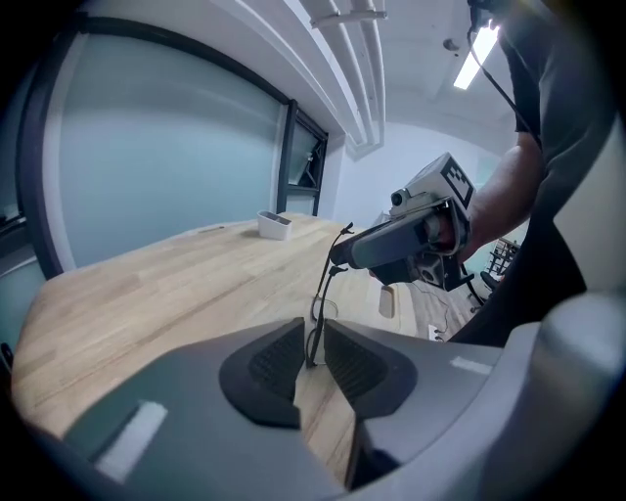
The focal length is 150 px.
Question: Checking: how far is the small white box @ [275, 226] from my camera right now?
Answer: 543 millimetres.

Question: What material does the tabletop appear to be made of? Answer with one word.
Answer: Wood

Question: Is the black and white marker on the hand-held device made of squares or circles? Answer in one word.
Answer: Squares

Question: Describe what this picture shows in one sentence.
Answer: A gripper holds a thin black item over a wooden table while a person in dark clothing holds another gripper device with a black and white marker on it, and a small white container sits further back on the table.

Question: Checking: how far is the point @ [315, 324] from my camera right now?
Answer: 227 millimetres.

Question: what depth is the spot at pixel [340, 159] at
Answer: 2272 millimetres.

